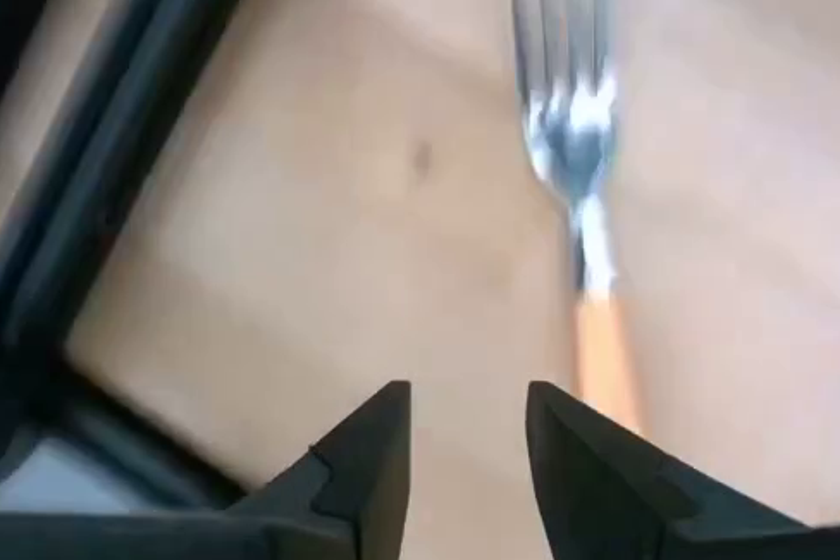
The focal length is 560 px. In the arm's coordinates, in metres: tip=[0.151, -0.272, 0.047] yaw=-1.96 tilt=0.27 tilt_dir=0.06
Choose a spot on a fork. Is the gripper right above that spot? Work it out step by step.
Fork: pixel (580, 211)
Where the gripper would land: (467, 343)
Offset right in the image ≈ 0.032 m
Offset up in the image ≈ 0.040 m
Image right, in the arm's axes = (cos(yaw), sin(yaw)) = (cos(-1.96), sin(-1.96)) = (-0.379, -0.925)
Image up, in the arm's axes = (-sin(yaw), cos(yaw)) = (0.925, -0.379)
Move = offset right × image right + offset up × image up = 0.032 × (-0.379, -0.925) + 0.040 × (0.925, -0.379) = (0.025, -0.045) m
Target = tip + move = (0.151, -0.272) + (0.025, -0.045) = (0.176, -0.317) m
Length of the move = √(0.025² + (-0.045)²) = 0.051 m
Lined up (within 0.02 m)? 0.051 ≥ 0.02, so no
